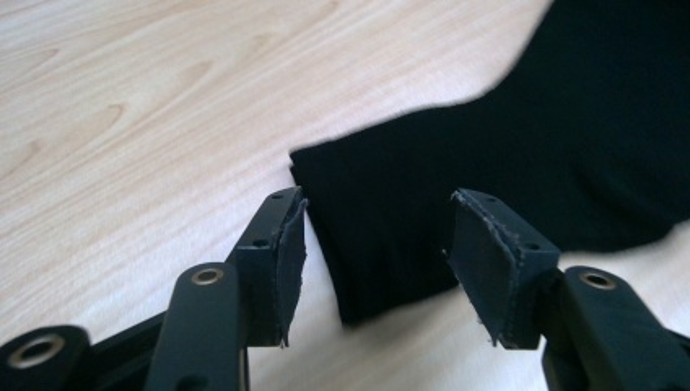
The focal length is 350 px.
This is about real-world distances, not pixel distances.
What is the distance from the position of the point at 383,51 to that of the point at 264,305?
0.16 metres

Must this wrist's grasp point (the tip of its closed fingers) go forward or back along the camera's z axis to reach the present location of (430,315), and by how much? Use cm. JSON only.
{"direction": "forward", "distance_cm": 1.9}

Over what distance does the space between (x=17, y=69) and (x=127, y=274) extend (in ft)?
0.49

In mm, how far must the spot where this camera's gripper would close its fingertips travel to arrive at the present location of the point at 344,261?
23

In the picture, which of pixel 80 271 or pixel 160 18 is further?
pixel 160 18

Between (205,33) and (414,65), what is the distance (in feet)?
0.40

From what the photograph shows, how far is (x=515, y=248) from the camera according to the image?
7.3 centimetres

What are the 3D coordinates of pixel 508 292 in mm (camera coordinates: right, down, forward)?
(34, 20, 74)

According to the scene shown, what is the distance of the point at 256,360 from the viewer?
0.13 m

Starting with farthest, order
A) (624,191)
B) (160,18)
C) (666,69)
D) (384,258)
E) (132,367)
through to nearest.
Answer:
(160,18)
(666,69)
(624,191)
(384,258)
(132,367)

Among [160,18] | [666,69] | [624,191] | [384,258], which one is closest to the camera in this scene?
[384,258]

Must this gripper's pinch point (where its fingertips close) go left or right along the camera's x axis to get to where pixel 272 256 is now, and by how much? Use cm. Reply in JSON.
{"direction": "left", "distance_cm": 2.5}

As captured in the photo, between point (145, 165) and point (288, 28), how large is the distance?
0.358ft

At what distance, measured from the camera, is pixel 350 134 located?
167 mm

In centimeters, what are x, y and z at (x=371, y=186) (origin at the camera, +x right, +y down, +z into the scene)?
(1.1, -0.4, 14.7)

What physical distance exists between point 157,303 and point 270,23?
0.527ft

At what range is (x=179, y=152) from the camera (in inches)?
6.64

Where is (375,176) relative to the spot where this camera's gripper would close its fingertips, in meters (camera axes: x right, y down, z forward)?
(0.003, -0.016, 0.037)

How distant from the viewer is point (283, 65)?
191 mm

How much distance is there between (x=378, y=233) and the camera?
131mm

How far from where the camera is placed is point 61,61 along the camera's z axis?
0.651 ft

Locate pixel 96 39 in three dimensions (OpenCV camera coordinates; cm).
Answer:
(-14.6, -9.1, 20.5)

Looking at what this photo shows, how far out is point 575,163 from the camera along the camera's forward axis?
6.13 inches

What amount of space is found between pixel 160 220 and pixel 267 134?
0.203 feet

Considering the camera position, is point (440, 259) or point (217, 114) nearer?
point (440, 259)

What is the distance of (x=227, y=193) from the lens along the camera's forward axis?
0.16 meters
